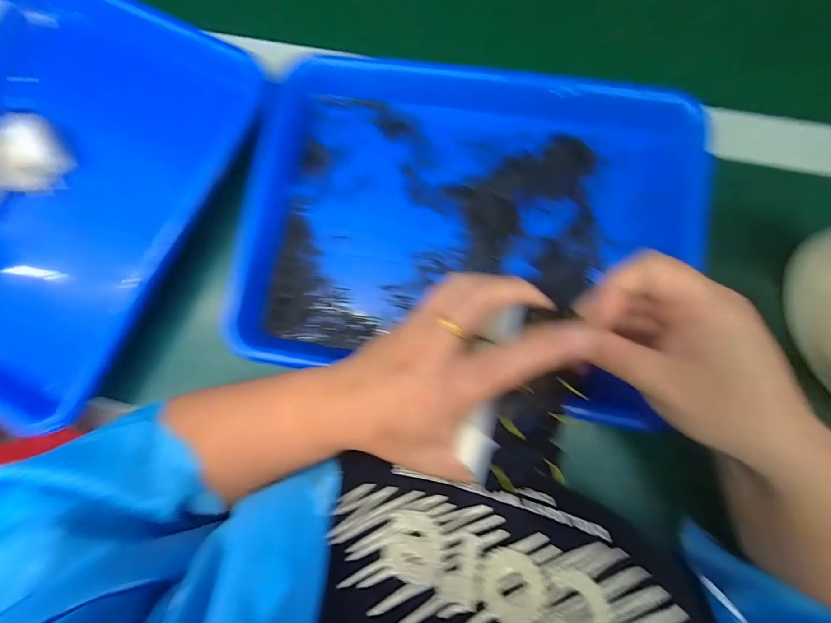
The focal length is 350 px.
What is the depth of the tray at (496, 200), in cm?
28.1
